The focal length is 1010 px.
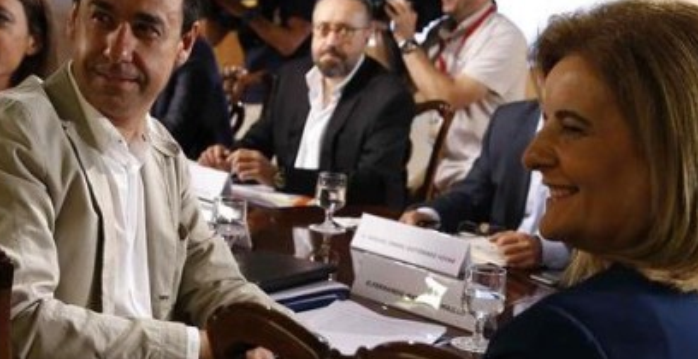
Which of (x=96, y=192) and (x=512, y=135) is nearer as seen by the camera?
(x=96, y=192)

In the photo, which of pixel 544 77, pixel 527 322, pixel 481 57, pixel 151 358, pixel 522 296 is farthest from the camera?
pixel 481 57

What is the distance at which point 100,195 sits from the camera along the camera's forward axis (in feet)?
4.88

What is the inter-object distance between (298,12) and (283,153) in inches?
66.4

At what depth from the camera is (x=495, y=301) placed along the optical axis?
1.62m

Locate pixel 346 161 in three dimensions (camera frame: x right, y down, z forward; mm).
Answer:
(-7, -59, 3297)

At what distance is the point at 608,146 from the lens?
98 centimetres

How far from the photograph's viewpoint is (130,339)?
140cm

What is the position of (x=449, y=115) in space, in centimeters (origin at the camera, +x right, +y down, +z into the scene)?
(36, -23, 358)

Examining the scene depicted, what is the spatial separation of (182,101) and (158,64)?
194cm

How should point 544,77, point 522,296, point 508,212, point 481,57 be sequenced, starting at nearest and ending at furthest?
1. point 544,77
2. point 522,296
3. point 508,212
4. point 481,57

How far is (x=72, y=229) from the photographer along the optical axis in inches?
57.3

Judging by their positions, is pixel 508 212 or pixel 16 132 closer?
pixel 16 132

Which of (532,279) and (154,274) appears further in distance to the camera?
(532,279)

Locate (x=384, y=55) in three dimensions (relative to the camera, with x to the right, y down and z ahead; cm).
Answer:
(15, -53, 428)

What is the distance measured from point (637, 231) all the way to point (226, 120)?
273 cm

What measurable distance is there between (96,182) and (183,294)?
0.30 meters

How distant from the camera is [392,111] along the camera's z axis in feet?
10.7

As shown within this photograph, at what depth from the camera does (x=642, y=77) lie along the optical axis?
972 mm

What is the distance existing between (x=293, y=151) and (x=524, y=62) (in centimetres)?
110

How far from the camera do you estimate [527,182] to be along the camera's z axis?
9.59 ft

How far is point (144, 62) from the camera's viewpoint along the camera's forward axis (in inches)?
61.9

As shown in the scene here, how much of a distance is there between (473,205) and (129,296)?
1.59 metres
